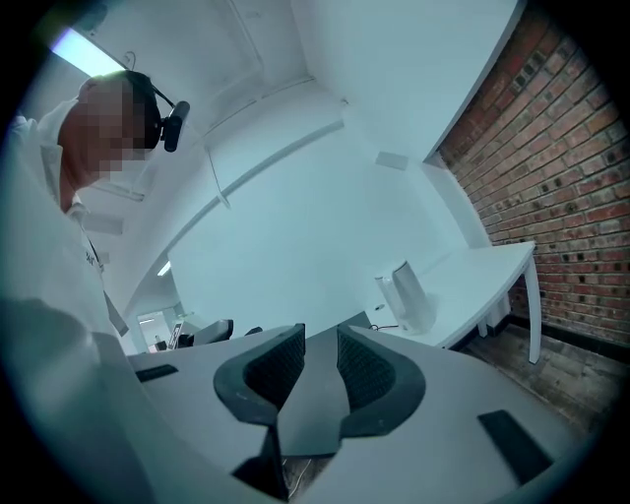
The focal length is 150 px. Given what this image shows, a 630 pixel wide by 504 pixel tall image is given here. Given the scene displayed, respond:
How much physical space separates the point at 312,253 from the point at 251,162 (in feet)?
3.098

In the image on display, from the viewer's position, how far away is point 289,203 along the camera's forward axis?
106.3 centimetres

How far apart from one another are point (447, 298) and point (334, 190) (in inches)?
36.69

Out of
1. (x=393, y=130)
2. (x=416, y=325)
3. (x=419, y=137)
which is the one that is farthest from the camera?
(x=393, y=130)

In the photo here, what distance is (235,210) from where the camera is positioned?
3.734ft

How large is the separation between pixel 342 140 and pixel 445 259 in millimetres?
1213

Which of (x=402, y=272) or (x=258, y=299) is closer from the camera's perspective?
(x=402, y=272)

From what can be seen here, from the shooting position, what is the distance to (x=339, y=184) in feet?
3.342

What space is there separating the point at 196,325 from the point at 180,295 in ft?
1.611

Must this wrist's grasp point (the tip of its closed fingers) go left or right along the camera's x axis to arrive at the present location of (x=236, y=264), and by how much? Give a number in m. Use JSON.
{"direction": "left", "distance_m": 0.625}

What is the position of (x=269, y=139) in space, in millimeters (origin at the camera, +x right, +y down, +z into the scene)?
(-416, -991, 1097)

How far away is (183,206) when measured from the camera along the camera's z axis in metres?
1.215

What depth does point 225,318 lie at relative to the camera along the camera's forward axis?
107.6 cm

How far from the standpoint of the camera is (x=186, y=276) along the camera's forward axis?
1183mm

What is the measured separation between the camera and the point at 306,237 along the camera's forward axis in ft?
3.350

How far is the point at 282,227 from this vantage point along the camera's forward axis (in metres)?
1.056

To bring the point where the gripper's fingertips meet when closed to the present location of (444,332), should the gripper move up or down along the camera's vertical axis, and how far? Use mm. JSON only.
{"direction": "down", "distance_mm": 197}

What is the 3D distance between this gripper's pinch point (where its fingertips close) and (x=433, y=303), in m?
0.678

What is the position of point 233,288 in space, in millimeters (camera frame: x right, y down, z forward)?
(-662, 305, 1082)

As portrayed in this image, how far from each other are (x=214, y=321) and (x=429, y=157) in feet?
6.954

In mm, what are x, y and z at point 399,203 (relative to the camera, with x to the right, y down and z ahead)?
(589, -339, 944)

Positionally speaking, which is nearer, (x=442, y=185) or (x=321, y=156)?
(x=442, y=185)

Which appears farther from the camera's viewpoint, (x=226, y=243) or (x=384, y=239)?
(x=226, y=243)

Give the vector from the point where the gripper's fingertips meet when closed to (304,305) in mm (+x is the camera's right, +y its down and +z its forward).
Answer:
(-72, 325, 879)

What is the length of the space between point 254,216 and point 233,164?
1.884ft

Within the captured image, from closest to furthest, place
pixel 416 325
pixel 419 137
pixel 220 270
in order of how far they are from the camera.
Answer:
pixel 416 325 < pixel 419 137 < pixel 220 270

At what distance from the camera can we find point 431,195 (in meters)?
0.809
